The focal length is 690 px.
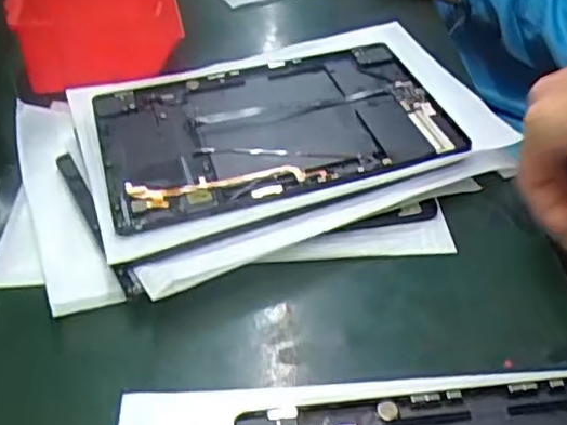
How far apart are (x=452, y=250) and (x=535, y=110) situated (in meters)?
0.106

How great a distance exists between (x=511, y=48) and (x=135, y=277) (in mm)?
457

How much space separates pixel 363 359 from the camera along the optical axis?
36.6 cm

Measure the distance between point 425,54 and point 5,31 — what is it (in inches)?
12.65

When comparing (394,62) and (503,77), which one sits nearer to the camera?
(394,62)

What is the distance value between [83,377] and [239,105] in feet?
0.721

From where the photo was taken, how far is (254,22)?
67.6 centimetres

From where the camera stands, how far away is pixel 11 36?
1.733 ft

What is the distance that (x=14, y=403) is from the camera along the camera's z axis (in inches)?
13.88

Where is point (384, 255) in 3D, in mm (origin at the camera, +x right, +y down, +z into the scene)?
(62, 27, 424)

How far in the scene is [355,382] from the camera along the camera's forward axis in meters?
0.351

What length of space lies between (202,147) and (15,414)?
20.3cm

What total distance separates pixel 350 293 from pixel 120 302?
5.13 inches

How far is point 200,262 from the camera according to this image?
1.303ft

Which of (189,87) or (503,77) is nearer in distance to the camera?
(189,87)

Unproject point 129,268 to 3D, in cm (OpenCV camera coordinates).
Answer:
(-8.8, 3.2, 40.2)

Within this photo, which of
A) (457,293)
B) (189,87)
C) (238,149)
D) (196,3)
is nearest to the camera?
(457,293)

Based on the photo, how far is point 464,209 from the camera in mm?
454

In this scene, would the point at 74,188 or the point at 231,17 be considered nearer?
the point at 74,188

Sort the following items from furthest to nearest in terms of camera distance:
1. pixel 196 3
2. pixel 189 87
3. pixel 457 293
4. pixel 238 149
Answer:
pixel 196 3, pixel 189 87, pixel 238 149, pixel 457 293

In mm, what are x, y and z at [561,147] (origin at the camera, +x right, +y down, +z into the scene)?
(145, -34, 351)

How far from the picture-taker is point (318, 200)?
0.432 meters

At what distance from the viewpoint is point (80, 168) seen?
1.570 feet
